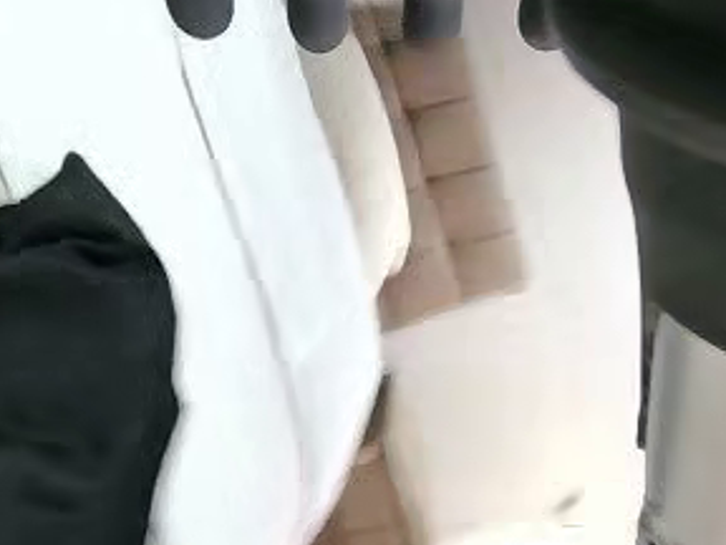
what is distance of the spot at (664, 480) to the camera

About 81 millimeters

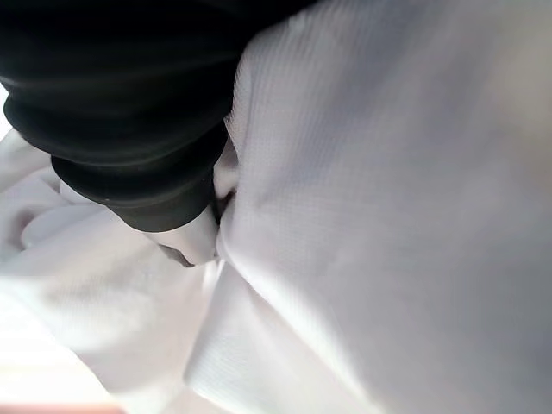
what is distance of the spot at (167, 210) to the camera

About 66 millimeters

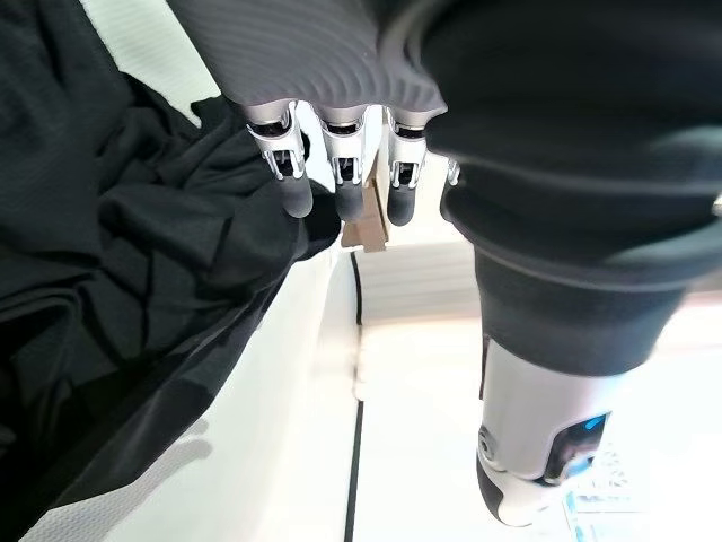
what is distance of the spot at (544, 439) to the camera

About 89 millimeters

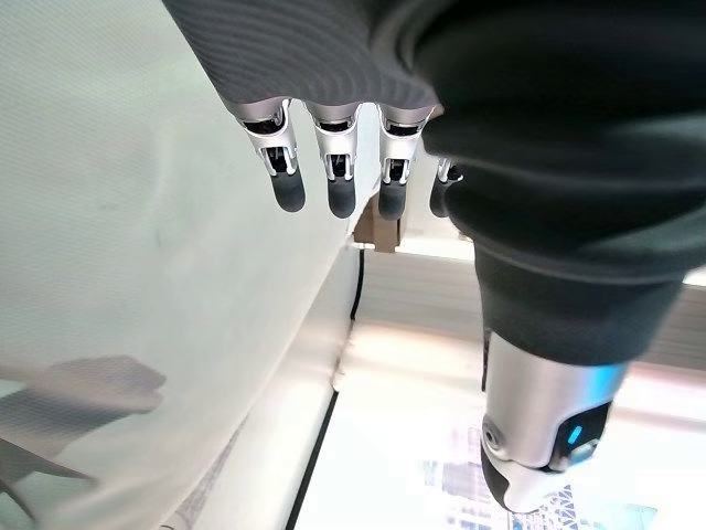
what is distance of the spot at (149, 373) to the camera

About 283 millimeters

